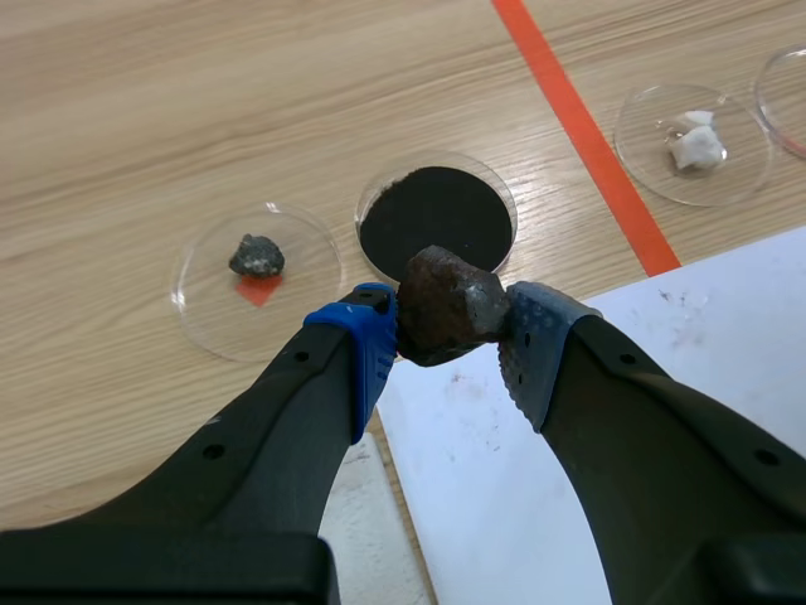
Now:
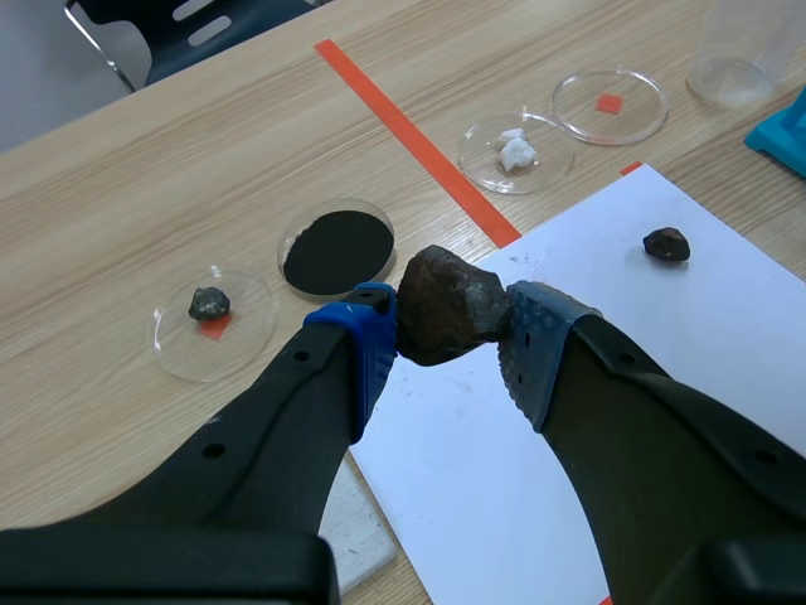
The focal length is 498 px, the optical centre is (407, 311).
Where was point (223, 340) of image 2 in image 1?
[267, 309]
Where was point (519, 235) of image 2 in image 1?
[677, 263]
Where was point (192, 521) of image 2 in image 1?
on the gripper
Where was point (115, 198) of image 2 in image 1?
[158, 73]
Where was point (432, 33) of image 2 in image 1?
out of view
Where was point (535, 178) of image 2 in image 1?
[714, 188]
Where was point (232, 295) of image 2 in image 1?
[288, 250]
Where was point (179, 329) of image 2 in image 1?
[213, 278]
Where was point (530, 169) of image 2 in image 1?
[710, 173]
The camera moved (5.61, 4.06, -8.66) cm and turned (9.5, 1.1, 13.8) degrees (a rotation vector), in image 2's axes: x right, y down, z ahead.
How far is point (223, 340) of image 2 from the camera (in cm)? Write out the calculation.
Same point in image 1: (267, 309)
Lens distortion: small
Without the rotation = (267, 309) rotated by (-9.5, -1.1, -13.8) degrees = (268, 427)
Disparity in y = 427 − 340 = 87 px
Pixels from centre = 427 − 311 = 116 px
Depth = (focal length × move down − pixels from centre × move ahead) / disparity = (498 × 4.06 − 116 × (-8.66)) / 87 = (2021.88 − (-1004.56)) / 87 = 3026.44 / 87 = 34.8 cm
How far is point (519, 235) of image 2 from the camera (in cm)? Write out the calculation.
Same point in image 1: (677, 263)
Lens distortion: small
Without the rotation = (677, 263) rotated by (-9.5, -1.1, -13.8) degrees = (653, 284)
Disparity in x = 653 − 519 = 134 px
Pixels from centre = 653 − 407 = 246 px
Depth = (focal length × move right − pixels from centre × move ahead) / disparity = (498 × 5.61 − 246 × (-8.66)) / 134 = (2793.78 − (-2130.36)) / 134 = 4924.14 / 134 = 36.7 cm
